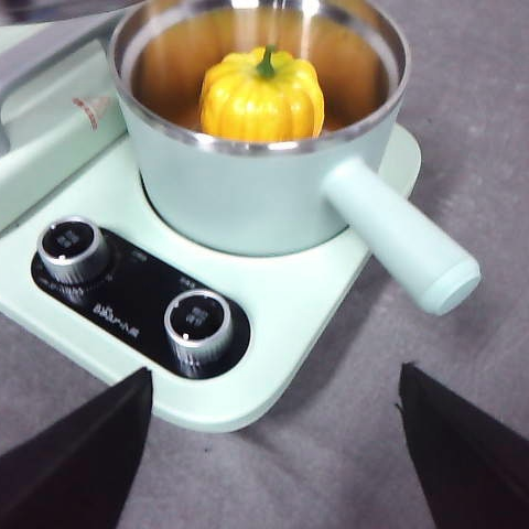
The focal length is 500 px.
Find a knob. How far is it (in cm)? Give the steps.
Position in the image: (73, 250)
Edge pixels: (58, 219), (88, 280)
Size in the image = √((88 - 58)² + (280 - 219)²) = 68 px
Physical size ≈ 3.8 cm
Depth = focal length × physical size / size in the image = 500 × 3.8 / 68 = 27.9 cm
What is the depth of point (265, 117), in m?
0.297
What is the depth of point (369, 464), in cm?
28.1
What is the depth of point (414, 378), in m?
0.112
